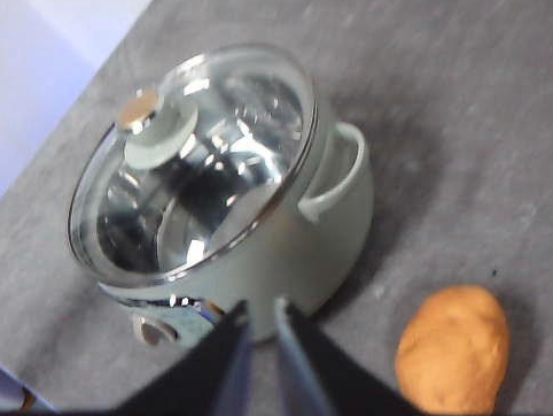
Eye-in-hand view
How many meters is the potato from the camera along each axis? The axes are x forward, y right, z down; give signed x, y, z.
(0.312, 0.113, 0.081)

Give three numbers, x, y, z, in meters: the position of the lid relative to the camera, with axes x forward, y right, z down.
(0.500, -0.059, -0.060)

